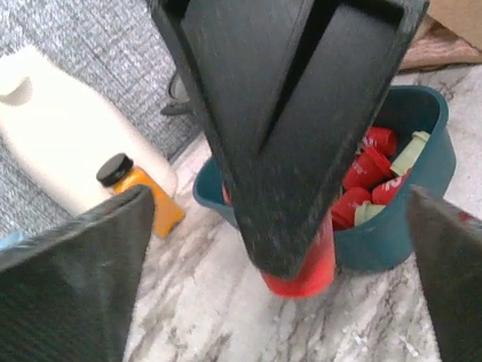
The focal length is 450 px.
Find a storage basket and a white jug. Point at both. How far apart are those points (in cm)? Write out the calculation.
Storage basket: at (385, 237), depth ~ 30.9 cm
White jug: at (55, 134), depth ~ 50.4 cm
Difference across the image ~ 33.6 cm
Depth difference = 50.4 - 30.9 = 19.5 cm
Total distance = sqrt(difference across the image**2 + depth difference**2) = sqrt(33.6**2 + 19.5**2) = 38.8 cm
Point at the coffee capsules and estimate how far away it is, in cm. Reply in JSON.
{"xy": [373, 172], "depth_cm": 39.3}
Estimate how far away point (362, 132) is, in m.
0.110
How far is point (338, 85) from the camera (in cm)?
10.8
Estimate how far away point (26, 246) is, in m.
0.094
